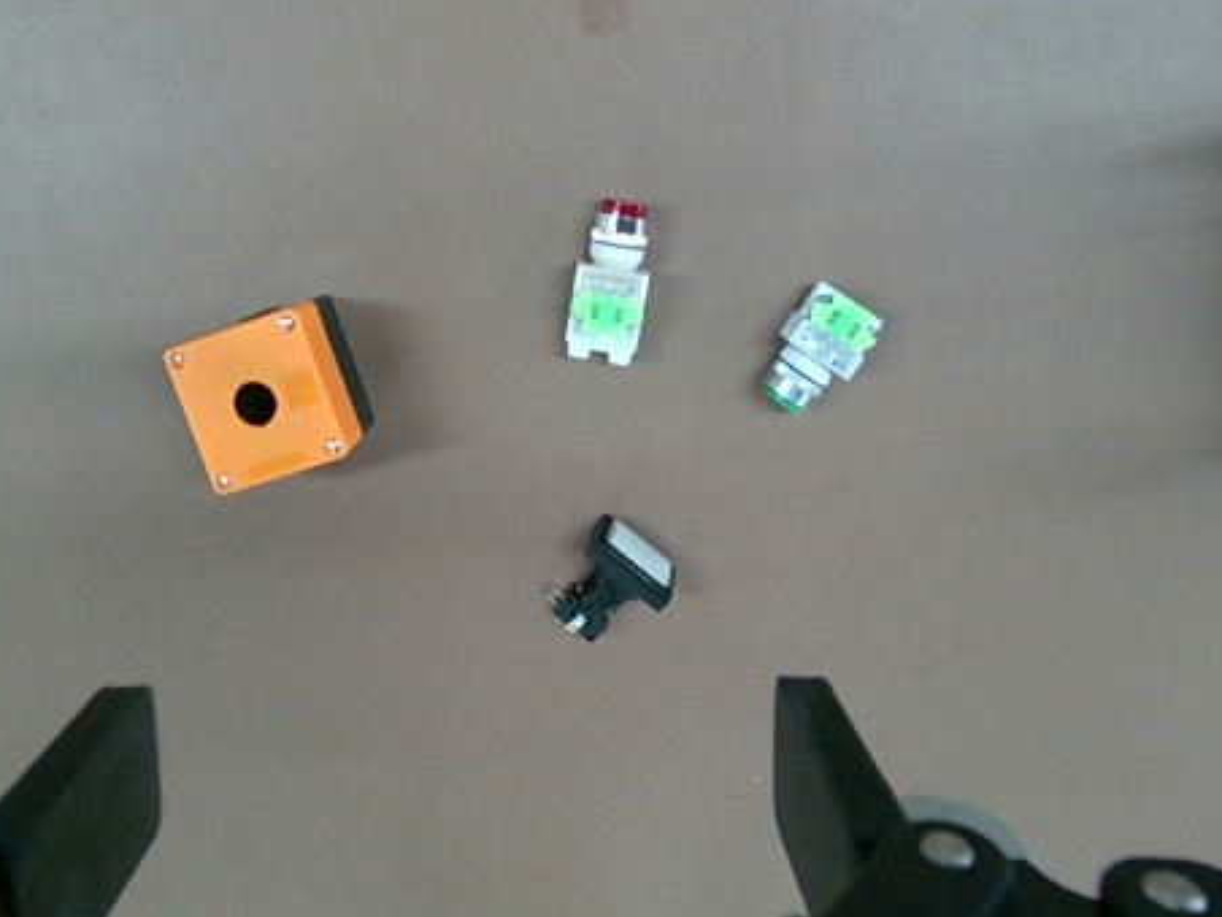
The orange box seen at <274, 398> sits 52.1 centimeters from the camera.
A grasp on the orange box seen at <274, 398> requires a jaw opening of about 8.6 centimeters.
